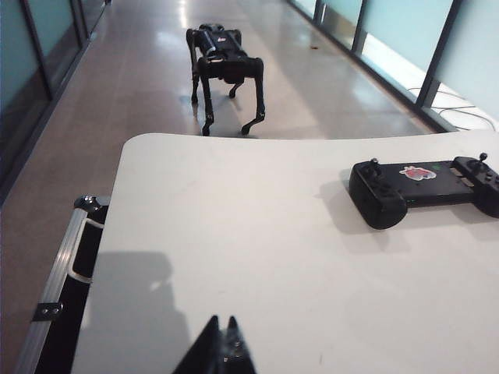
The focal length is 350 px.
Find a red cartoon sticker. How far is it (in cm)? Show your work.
Position in the image: (413, 173)
Opposite edges: (400, 171), (435, 176)
Apparent size = √((435 − 400)² + (176 − 171)²) = 35 px
Physical size ≈ 4.9 cm
Depth = focal length × physical size ÷ apparent size = 350 × 4.9 ÷ 35 = 49.0 cm
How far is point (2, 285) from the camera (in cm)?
113.2
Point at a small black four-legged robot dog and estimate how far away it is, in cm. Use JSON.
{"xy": [224, 61], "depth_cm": 164.3}
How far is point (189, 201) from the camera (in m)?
0.471
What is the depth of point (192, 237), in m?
0.421
